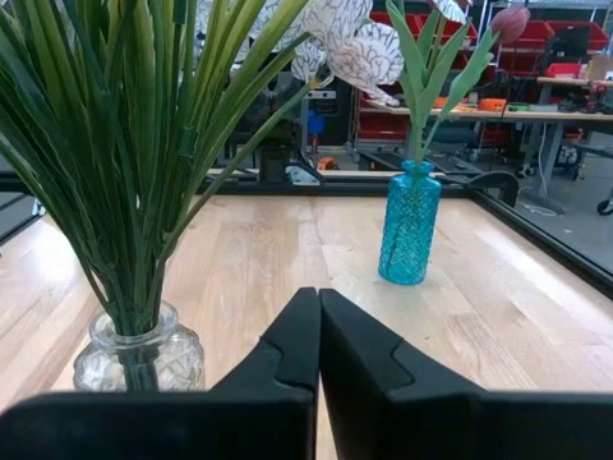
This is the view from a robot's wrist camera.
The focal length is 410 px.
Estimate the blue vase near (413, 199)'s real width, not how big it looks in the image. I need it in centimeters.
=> 5.1 centimeters
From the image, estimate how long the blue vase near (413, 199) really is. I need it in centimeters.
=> 13.3 centimeters
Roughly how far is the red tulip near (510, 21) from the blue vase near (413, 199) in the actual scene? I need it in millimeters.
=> 210 millimeters
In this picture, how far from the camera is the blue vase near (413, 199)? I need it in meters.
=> 0.432 meters
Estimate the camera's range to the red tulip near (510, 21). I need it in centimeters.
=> 42.3 centimeters
